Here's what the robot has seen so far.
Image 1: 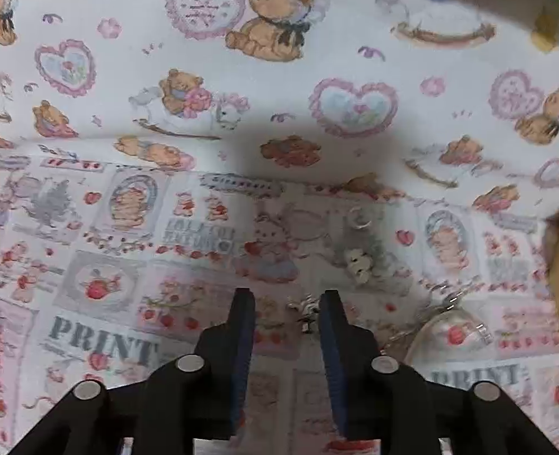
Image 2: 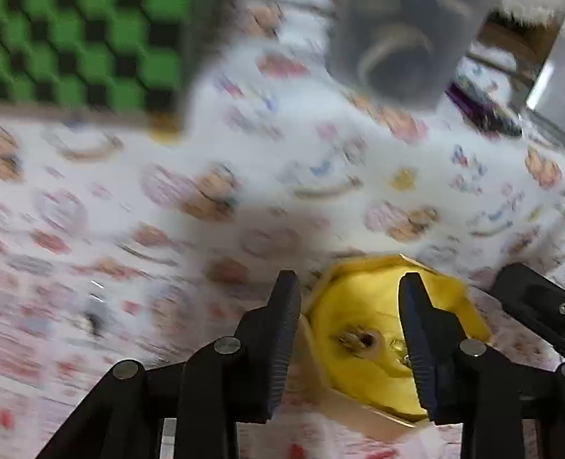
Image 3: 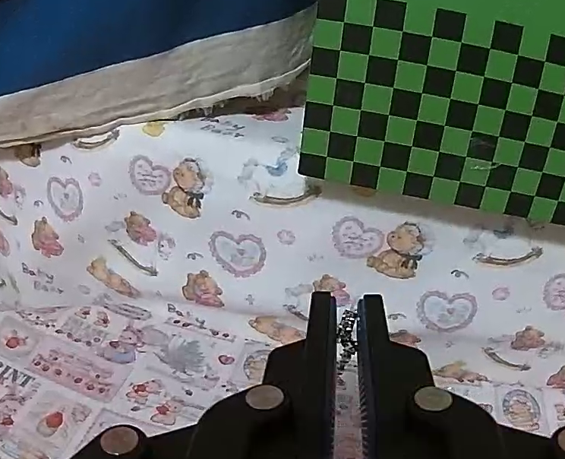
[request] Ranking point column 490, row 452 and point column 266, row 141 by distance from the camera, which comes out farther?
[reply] point column 266, row 141
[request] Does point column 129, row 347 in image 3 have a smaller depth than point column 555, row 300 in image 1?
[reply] no
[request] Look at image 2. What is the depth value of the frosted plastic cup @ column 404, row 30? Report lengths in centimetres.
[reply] roughly 14.5 cm
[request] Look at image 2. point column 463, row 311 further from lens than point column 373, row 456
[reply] yes
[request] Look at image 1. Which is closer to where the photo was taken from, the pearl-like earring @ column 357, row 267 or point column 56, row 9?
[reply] point column 56, row 9
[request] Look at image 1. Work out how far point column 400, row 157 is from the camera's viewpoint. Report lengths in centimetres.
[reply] roughly 15.6 cm
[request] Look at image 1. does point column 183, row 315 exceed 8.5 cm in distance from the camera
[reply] yes
